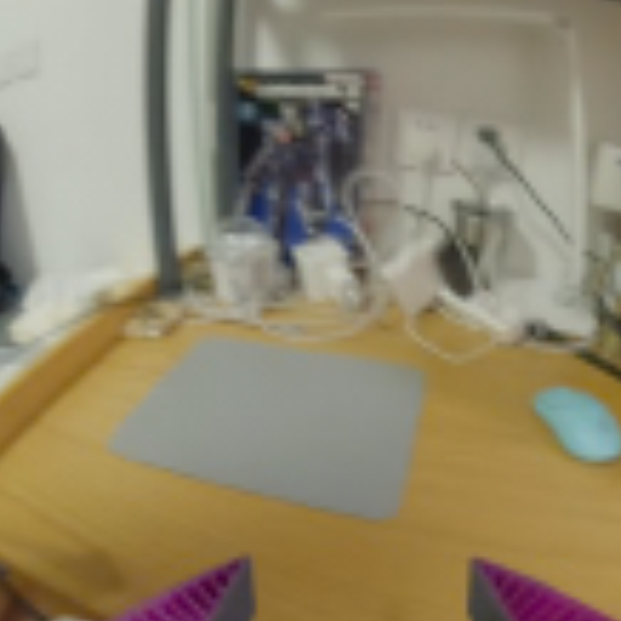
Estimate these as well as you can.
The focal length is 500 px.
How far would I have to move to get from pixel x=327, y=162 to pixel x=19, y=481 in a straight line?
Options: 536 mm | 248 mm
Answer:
536 mm
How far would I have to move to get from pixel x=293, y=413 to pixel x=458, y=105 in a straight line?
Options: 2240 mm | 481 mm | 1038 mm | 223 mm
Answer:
481 mm
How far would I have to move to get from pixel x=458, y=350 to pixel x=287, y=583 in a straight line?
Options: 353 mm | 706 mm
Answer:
353 mm
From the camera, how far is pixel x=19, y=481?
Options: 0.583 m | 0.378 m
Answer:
0.378 m
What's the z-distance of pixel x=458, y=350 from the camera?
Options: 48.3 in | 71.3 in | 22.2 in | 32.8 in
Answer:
22.2 in
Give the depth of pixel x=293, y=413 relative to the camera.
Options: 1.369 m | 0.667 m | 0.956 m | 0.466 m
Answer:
0.466 m
